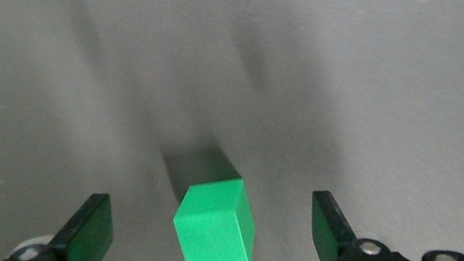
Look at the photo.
The end effector points straight at the green cube seen at x=212, y=222 after shifting 0.2 cm to the left and 1.3 cm down.
In the gripper's forward direction, the gap from the tips to the green cube seen at x=212, y=222 measures 2.3 cm.
